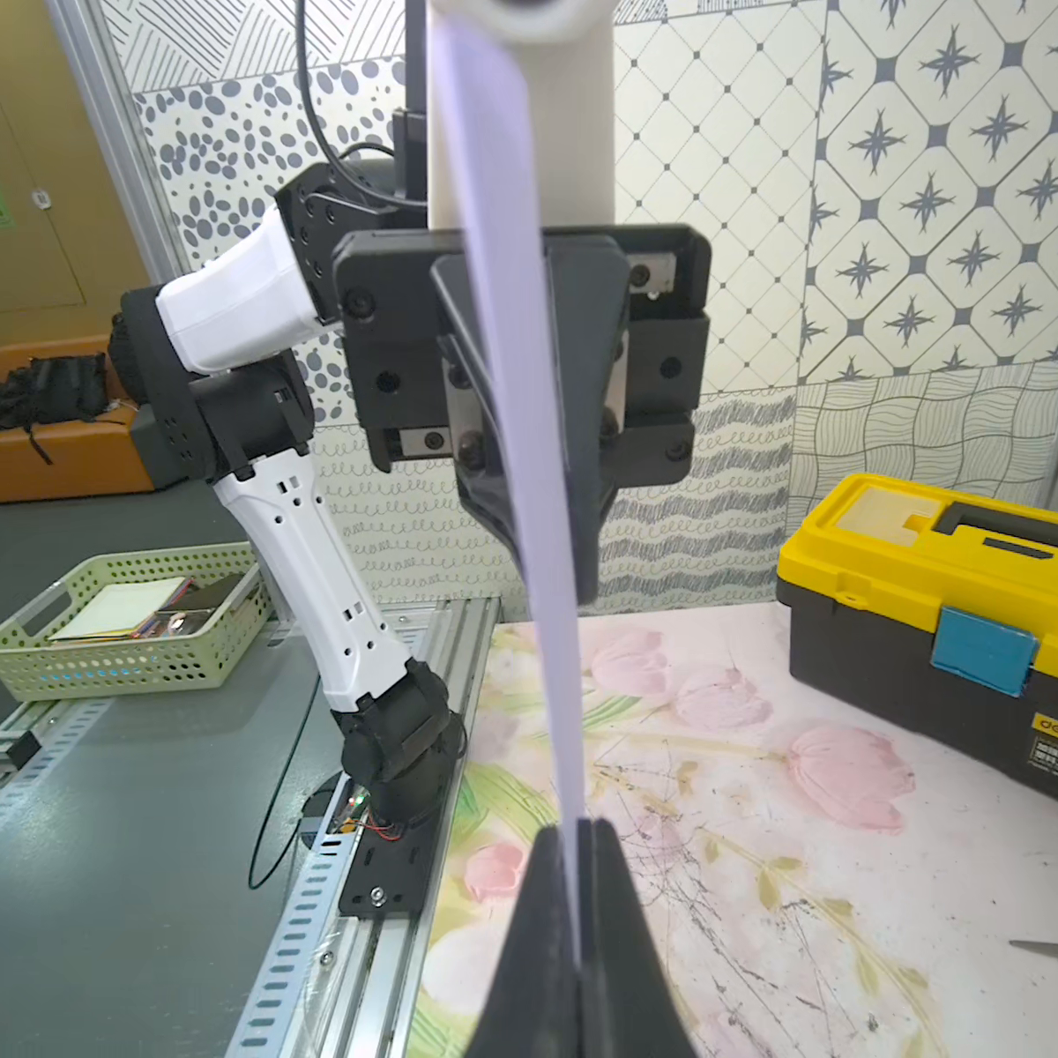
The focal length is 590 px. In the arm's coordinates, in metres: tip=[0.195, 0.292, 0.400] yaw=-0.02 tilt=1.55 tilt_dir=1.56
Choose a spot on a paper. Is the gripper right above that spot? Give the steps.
Paper: pixel (480, 126)
Going straight down, the gripper lands at: (572, 854)
Gap right in the picture ≈ -0.003 m
Gap up in the picture ≈ 0.004 m
Picture right, in the arm's axes = (cos(yaw), sin(yaw)) = (cos(-0.02), sin(-0.02)) = (1.000, -0.020)
Picture up, in the arm's axes = (-sin(yaw), cos(yaw)) = (0.020, 1.000)
Move = gap right × picture right + gap up × picture up = -0.003 × (1.000, -0.020) + 0.004 × (0.020, 1.000) = (-0.003, 0.004) m
Goal = tip + move = (0.195, 0.292) + (-0.003, 0.004) = (0.192, 0.296) m
Distance to move = √((-0.003)² + 0.004²) = 0.005 m
Lined up (within 0.02 m)? 0.005 < 0.02, so yes
